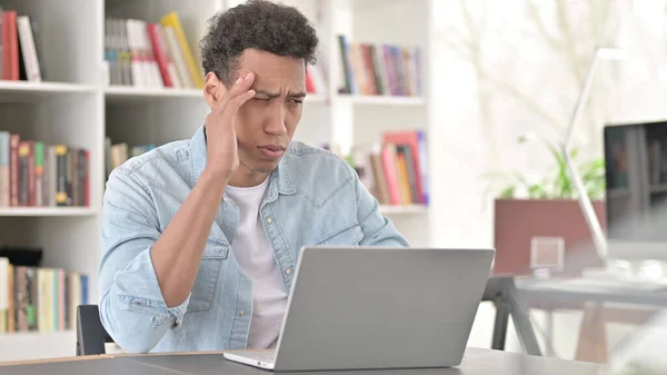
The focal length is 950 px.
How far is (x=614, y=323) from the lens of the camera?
32.1 inches

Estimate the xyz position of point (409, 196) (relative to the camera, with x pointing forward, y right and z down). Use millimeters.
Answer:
(3801, 303, 35)

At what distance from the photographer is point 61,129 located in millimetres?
3367

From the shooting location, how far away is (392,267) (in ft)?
3.69

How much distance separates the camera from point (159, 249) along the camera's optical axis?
145cm

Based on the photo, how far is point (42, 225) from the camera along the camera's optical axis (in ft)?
11.4

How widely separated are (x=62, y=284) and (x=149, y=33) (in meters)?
0.92

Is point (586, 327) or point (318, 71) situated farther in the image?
point (318, 71)

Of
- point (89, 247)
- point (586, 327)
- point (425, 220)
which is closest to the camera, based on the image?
point (586, 327)

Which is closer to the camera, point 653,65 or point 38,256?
point 38,256

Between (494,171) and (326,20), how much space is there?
4.92 feet

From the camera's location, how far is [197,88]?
11.2ft

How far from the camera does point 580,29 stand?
15.7 feet

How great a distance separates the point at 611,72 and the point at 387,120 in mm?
1407

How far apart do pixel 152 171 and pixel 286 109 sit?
26 cm

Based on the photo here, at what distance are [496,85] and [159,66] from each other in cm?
207

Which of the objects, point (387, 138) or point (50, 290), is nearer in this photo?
point (50, 290)

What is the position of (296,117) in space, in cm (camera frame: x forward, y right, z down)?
(171, -7, -13)

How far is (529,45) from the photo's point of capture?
4863 mm

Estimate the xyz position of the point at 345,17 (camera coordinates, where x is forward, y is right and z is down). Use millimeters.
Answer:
(3775, 46, -673)

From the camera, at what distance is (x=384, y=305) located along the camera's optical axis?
45.0 inches

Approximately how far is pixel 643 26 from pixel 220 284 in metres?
3.58

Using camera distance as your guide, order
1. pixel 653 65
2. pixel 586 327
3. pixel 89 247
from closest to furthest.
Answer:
1. pixel 586 327
2. pixel 89 247
3. pixel 653 65
